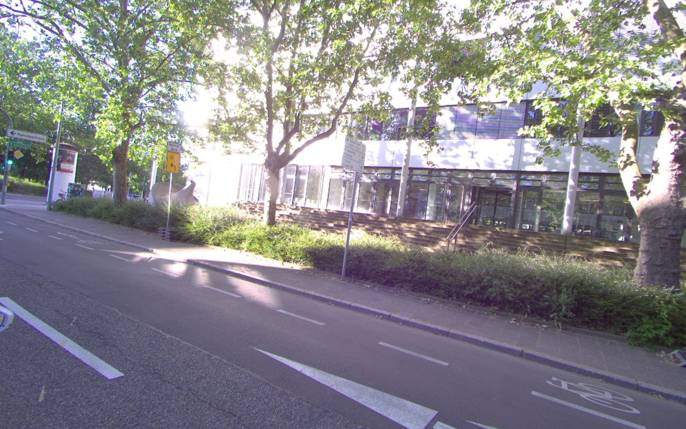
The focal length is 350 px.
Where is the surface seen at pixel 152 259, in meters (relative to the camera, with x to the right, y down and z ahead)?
(-5.21, 0.92, 9.54)

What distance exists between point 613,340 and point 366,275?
5.19 m

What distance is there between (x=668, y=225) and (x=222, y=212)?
41.7ft

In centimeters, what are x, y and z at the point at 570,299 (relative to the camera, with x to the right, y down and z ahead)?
(438, 140, 683)

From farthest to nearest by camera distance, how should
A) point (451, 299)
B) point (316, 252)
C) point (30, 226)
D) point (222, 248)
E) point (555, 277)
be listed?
1. point (30, 226)
2. point (222, 248)
3. point (316, 252)
4. point (451, 299)
5. point (555, 277)

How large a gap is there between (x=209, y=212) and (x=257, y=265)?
12.1 ft

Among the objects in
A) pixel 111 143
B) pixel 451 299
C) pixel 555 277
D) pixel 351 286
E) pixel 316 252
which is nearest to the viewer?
pixel 555 277

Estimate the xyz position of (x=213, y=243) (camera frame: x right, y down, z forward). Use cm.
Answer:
(-456, 65, 1225)

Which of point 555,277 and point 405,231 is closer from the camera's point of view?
point 555,277

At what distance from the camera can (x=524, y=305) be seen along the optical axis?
7.25 metres

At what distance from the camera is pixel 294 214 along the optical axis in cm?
2058

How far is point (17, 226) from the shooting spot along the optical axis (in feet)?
41.7

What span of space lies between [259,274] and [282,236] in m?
2.70

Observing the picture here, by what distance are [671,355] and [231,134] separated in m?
12.2

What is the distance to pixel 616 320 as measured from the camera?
6524 millimetres

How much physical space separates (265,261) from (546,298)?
7473 millimetres

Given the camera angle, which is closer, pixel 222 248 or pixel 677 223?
pixel 677 223

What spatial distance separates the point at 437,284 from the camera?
831cm

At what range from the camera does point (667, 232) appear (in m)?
6.57

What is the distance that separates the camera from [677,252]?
654 cm

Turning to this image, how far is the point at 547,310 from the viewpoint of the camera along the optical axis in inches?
278

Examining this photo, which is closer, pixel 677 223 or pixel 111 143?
pixel 677 223

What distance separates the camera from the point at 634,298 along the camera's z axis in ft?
20.8
